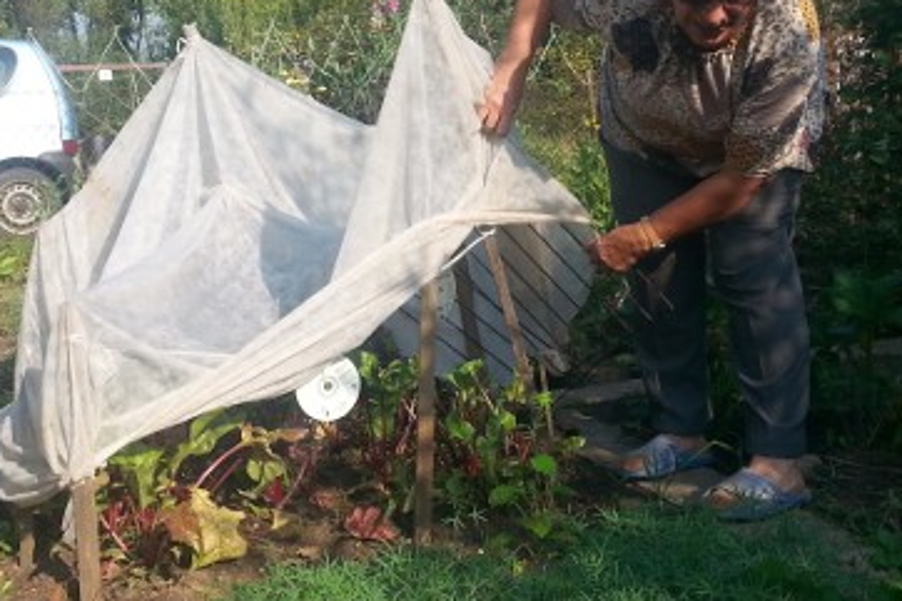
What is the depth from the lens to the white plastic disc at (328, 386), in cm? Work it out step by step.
Opposite edges: (303, 414), (359, 370)
True size across the view ~ 18.5 cm
Size in pixels = sqrt((359 - 303)**2 + (414 - 370)**2) = 71 px
Focal length ~ 1410 px
Depth = focal length * true size / size in pixels = 1410 * 18.5 / 71 = 367.4 cm
